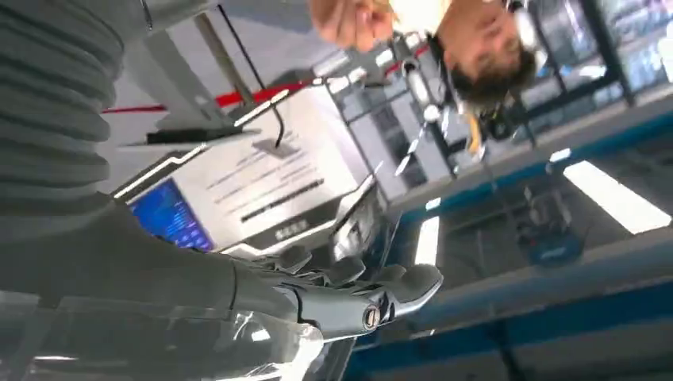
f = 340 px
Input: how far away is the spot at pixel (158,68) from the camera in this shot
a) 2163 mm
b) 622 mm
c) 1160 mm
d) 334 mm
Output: c
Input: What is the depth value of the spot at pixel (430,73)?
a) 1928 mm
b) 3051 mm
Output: a
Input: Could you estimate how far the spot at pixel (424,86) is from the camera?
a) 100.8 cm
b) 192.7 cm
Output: b
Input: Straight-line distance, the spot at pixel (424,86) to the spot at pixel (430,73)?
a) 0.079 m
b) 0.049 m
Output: a
